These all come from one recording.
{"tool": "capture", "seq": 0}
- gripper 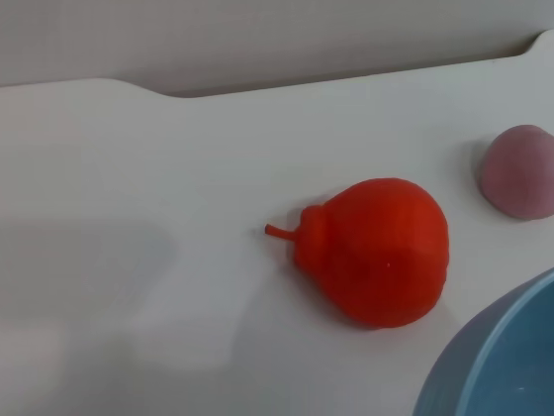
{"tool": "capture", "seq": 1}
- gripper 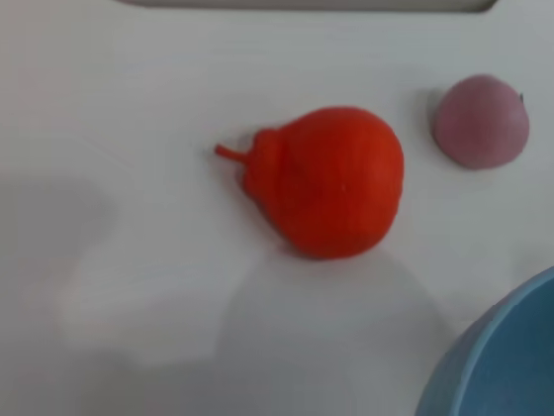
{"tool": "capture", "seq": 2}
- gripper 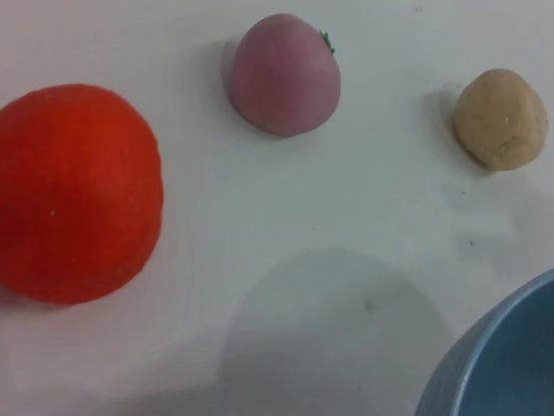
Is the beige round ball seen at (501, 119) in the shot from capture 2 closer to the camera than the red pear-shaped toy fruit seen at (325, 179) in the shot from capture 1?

no

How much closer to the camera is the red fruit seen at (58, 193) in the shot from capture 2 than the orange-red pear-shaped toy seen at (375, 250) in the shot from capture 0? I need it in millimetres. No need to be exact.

114 millimetres

